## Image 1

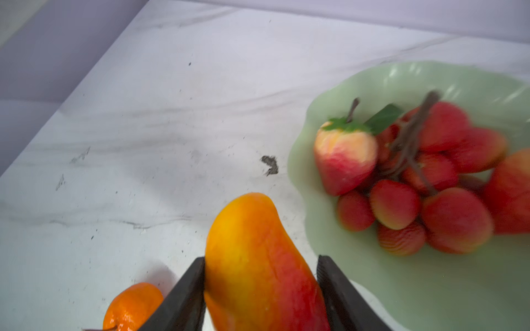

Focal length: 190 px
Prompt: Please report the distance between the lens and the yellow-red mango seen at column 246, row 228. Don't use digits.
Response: Eight centimetres

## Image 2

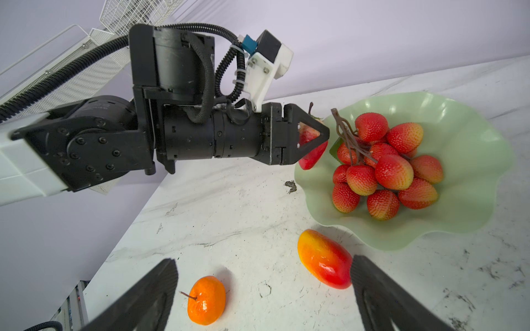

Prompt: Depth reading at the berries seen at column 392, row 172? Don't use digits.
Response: Twenty-one centimetres

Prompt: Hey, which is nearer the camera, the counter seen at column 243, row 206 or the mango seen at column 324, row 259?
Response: The mango

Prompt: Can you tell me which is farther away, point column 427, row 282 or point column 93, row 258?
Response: Point column 93, row 258

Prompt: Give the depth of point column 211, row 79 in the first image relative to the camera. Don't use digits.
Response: Thirty-five centimetres

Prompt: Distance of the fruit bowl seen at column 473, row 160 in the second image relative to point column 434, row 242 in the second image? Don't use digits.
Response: Ten centimetres

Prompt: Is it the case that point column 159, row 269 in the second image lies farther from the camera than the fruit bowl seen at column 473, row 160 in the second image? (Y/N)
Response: N

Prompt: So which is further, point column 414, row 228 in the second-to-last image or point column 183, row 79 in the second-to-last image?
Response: Point column 183, row 79 in the second-to-last image

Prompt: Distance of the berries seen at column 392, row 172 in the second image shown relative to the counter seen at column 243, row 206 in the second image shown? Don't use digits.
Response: Twenty-eight centimetres

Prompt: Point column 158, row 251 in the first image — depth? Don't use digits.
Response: Twenty-five centimetres

